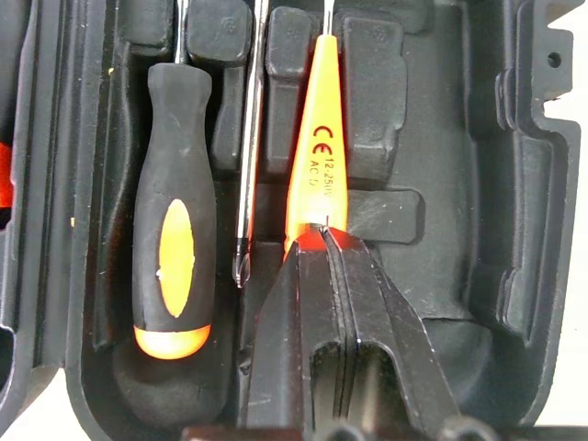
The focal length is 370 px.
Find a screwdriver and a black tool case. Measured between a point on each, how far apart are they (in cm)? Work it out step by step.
Screwdriver: pixel (175, 234), depth ≈ 9.5 cm
Black tool case: pixel (462, 174), depth ≈ 12.5 cm
Offset in the image plane ≈ 9.1 cm
Depth offset = 12.5 - 9.5 = 3.0 cm
Distance = √(offset in the image plane² + depth offset²) = √(9.1² + 3.0²) = 9.6 cm
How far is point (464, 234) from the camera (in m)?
0.12
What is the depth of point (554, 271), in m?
0.11
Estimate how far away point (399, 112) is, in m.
0.11
